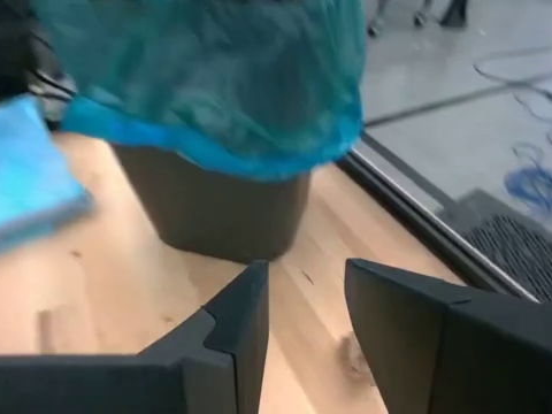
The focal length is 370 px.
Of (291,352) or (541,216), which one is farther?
(541,216)

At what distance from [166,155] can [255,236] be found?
109 millimetres

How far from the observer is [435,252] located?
376 mm

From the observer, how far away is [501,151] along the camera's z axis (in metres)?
1.92

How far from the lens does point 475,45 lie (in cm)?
303.8

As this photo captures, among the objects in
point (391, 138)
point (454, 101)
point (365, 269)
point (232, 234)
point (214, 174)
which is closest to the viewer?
point (365, 269)

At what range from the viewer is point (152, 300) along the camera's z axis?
33.2 cm

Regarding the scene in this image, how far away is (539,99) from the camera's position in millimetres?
2345

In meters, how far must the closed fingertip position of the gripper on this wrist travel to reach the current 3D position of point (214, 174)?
0.18

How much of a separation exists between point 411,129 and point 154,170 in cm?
201.4

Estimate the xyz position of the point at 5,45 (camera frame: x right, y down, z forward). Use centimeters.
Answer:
(-33.4, -19.9, 45.0)

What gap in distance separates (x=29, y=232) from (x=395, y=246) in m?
0.38

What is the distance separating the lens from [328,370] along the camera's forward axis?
28.7cm

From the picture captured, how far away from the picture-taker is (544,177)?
1.75 meters

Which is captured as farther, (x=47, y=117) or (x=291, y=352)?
(x=47, y=117)

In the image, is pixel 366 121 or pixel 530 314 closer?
pixel 530 314

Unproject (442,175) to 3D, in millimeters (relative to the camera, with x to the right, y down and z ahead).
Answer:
(782, -149, 1758)

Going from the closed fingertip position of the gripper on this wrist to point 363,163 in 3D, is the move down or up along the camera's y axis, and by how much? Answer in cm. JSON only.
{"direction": "up", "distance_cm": 7.2}

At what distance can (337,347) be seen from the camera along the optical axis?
0.30 m

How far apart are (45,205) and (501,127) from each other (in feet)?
7.62

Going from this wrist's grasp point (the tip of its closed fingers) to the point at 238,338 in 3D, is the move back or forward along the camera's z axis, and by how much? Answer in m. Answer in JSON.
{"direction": "back", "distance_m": 0.044}

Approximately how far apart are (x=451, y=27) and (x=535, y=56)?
2.628 feet

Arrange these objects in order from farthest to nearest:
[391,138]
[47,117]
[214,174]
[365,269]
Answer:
[391,138], [47,117], [214,174], [365,269]

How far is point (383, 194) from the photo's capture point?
1.402ft

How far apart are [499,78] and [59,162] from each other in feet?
9.57

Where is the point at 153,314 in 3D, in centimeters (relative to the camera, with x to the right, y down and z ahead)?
(-10.7, 9.4, 32.2)

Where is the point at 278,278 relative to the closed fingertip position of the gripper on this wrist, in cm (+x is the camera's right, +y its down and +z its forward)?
(-0.6, 4.9, 24.4)
